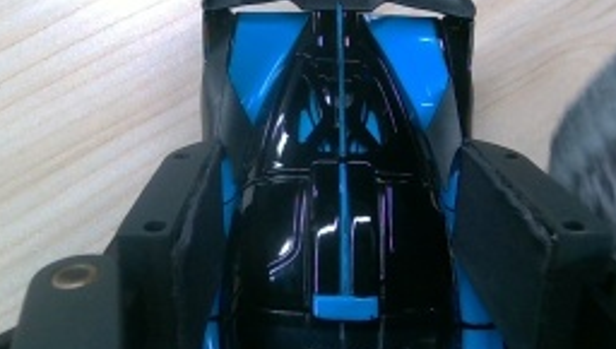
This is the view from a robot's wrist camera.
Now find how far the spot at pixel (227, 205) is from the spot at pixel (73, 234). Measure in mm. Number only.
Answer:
59
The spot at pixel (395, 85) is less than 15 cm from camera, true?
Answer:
yep
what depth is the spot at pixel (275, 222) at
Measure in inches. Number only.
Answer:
3.5
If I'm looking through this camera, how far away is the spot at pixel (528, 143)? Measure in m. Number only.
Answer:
0.151
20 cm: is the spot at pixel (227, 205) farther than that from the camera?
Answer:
nope
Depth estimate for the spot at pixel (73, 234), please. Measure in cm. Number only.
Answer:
13.2
